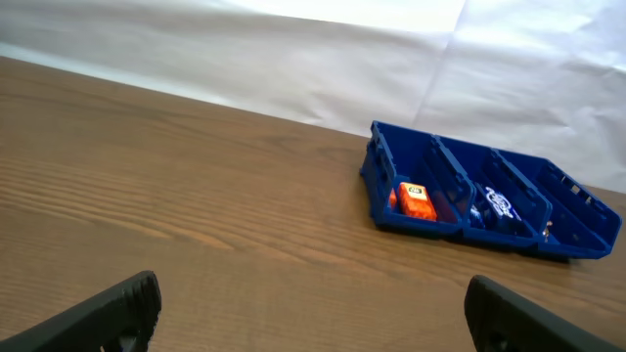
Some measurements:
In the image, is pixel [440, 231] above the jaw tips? Yes.
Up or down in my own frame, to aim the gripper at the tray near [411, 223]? Down.
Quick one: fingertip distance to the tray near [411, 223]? Approximately 304 mm.
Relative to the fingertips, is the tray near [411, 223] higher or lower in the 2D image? Higher.
